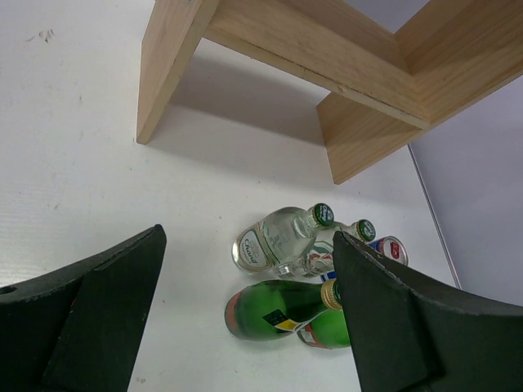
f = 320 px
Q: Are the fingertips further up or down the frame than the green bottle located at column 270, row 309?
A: up
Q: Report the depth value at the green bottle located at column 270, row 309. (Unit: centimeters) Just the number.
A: 33.5
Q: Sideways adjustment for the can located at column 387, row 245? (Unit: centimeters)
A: right by 18.1
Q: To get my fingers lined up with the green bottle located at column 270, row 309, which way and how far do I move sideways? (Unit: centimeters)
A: right by 1.5
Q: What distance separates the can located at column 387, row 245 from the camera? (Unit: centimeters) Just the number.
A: 44.4
